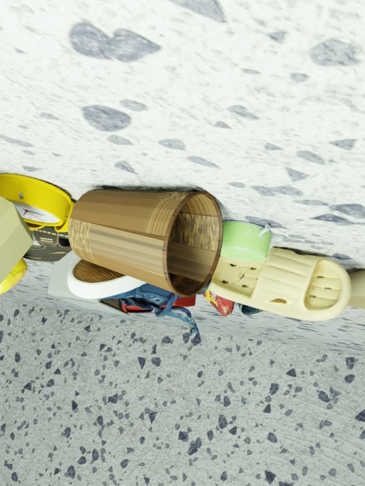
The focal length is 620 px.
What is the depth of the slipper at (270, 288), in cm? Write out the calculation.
Edge pixels: (215, 269), (351, 298)
Physical span across the line of sight ≈ 22.1 cm
Apparent span = √((351 − 215)² + (298 − 269)²) = 139 px
Distance from the camera = focal length × physical span / apparent span = 620 × 22.1 / 139 = 98.6 cm
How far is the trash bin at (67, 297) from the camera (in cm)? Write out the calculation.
Edge pixels: (67, 253), (124, 315)
Physical span across the line of sight ≈ 19.1 cm
Apparent span = √((124 − 67)² + (315 − 253)²) = 84 px
Distance from the camera = focal length × physical span / apparent span = 620 × 19.1 / 84 = 141.0 cm
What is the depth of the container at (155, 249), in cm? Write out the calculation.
Edge pixels: (69, 241), (221, 241)
Physical span across the line of sight ≈ 19.8 cm
Apparent span = 221 − 69 = 152 px
Distance from the camera = focal length × physical span / apparent span = 620 × 19.8 / 152 = 80.8 cm
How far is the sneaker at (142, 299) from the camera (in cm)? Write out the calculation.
Edge pixels: (67, 277), (195, 320)
Physical span across the line of sight ≈ 20.3 cm
Apparent span = √((195 − 67)² + (320 − 277)²) = 135 px
Distance from the camera = focal length × physical span / apparent span = 620 × 20.3 / 135 = 93.2 cm
